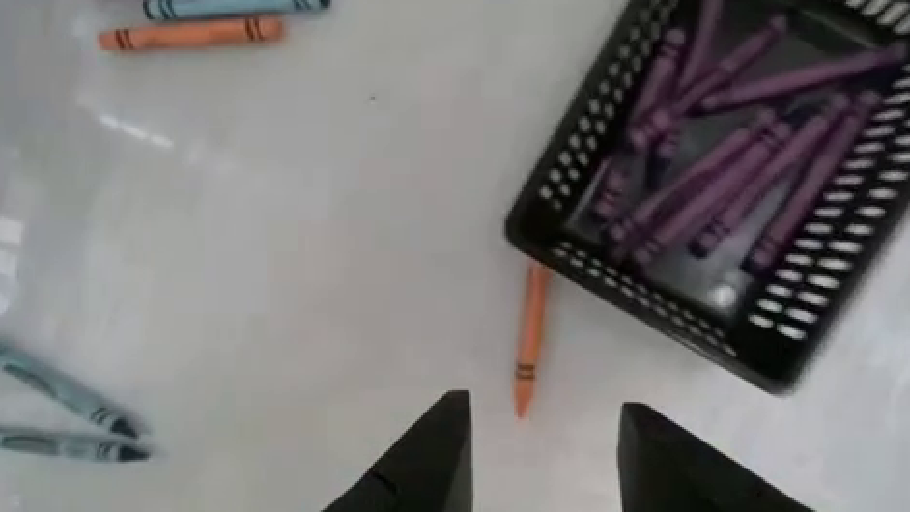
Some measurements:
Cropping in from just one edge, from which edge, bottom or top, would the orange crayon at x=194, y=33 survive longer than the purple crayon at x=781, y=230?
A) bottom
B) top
A)
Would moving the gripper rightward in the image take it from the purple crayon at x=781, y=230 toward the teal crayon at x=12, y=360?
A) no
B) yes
A)
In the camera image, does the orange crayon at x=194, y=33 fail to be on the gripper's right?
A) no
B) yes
B)
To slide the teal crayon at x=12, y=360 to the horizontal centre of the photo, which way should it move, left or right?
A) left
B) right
B)
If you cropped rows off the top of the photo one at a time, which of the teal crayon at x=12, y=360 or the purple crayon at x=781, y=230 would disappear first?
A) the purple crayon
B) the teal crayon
A)
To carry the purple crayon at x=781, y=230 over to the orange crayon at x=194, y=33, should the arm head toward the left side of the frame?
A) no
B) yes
B)
